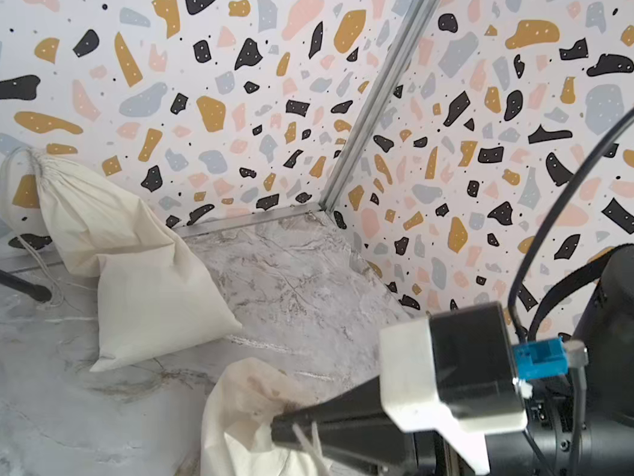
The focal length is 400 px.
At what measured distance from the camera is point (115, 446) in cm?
43.7

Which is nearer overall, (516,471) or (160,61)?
(516,471)

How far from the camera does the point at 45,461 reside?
0.406m

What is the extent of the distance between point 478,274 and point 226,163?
488 millimetres

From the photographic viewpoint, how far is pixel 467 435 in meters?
0.137

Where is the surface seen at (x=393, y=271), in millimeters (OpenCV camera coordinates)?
(169, 74, 871)

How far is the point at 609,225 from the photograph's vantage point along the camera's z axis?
0.589m

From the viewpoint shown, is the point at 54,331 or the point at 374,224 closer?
the point at 54,331

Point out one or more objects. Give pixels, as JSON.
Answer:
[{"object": "bag", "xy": [250, 470]}]

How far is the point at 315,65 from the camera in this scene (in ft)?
2.238

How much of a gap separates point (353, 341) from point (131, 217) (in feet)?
1.247

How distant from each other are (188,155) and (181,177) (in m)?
0.036

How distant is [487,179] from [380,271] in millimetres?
297

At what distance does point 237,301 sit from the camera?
64.1 cm

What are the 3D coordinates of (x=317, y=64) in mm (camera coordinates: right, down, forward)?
(4, -252, 685)

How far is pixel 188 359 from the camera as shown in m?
0.542

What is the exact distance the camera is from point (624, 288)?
159 mm

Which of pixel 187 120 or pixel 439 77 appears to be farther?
pixel 439 77
